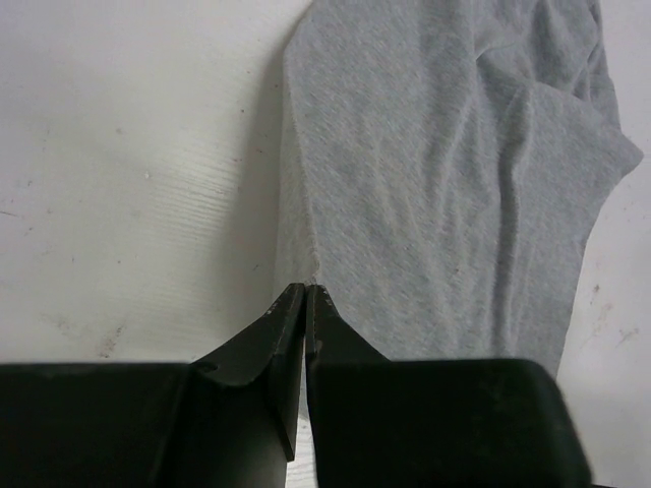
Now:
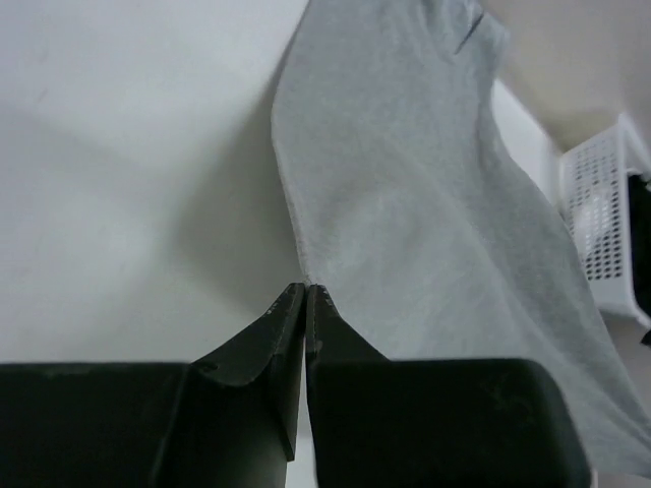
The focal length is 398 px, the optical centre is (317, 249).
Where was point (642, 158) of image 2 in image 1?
out of view
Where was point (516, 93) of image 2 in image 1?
out of view
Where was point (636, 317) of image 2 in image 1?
out of view
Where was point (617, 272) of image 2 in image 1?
out of view
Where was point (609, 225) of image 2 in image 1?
out of view
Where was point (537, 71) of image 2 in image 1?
out of view
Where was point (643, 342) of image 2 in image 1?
out of view
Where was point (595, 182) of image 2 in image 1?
out of view
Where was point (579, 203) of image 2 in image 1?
out of view
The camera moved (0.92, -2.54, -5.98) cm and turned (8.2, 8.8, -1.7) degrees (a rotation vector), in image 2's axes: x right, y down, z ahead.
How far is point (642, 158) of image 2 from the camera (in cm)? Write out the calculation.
Same point in image 1: out of view, so can't triangulate
Estimated depth ~ 75.2 cm
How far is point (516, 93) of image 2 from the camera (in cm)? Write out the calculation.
Same point in image 1: out of view, so can't triangulate
Estimated depth ~ 65.5 cm
